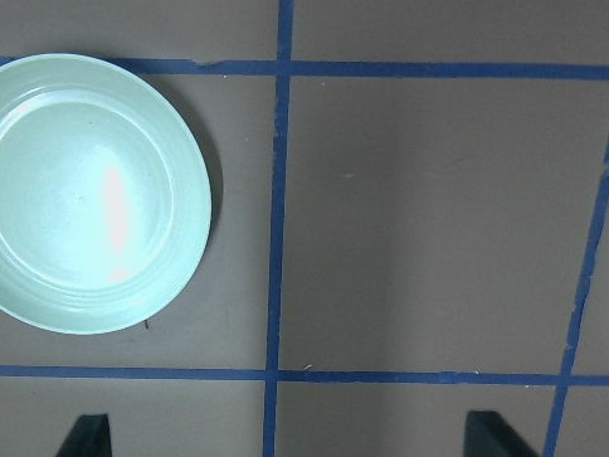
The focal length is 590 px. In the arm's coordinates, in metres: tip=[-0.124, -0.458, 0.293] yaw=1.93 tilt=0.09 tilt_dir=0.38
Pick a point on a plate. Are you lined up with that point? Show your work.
Plate: at (71, 179)
Going straight down, the gripper lands at: (267, 219)
Offset right in the image: about -0.141 m
Offset up in the image: about 0.033 m
Image right, in the arm's axes = (cos(yaw), sin(yaw)) = (cos(1.93), sin(1.93)) = (-0.352, 0.936)
Image up, in the arm's axes = (-sin(yaw), cos(yaw)) = (-0.936, -0.352)
Move = offset right * image right + offset up * image up = -0.141 * (-0.352, 0.936) + 0.033 * (-0.936, -0.352) = (0.019, -0.144) m
Target = tip + move = (-0.124, -0.458) + (0.019, -0.144) = (-0.105, -0.602) m
Length of the move = sqrt(0.019^2 + (-0.144)^2) = 0.145 m
Lined up (within 0.02 m)? 0.145 >= 0.02, so no
